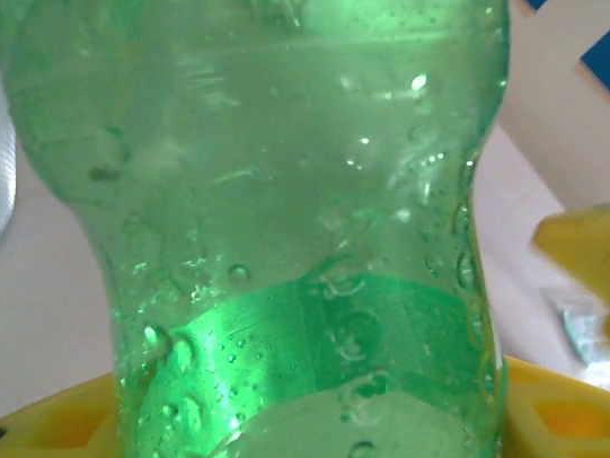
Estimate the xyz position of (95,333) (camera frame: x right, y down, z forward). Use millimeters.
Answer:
(-132, 66, 286)

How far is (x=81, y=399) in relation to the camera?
7.6cm

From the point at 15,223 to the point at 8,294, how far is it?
0.051m

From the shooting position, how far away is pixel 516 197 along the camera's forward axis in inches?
23.56

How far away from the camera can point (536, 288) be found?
0.505 m

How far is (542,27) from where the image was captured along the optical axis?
694mm

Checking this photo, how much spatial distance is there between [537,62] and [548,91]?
5.4 centimetres

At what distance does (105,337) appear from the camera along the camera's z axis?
0.287 metres

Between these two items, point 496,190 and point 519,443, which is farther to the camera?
point 496,190

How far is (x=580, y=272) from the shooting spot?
0.654 ft

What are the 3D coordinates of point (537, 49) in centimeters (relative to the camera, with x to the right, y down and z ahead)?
(38.7, -29.9, 70.8)

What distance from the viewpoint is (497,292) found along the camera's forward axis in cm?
47.2

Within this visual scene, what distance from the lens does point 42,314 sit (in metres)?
0.279

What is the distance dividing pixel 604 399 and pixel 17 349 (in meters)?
0.293

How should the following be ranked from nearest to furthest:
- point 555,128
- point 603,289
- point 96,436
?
point 96,436
point 603,289
point 555,128

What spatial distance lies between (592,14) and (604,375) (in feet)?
1.711

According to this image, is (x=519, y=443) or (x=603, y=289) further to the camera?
(x=603, y=289)

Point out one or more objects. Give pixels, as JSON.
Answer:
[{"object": "green bottle", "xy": [299, 227]}]
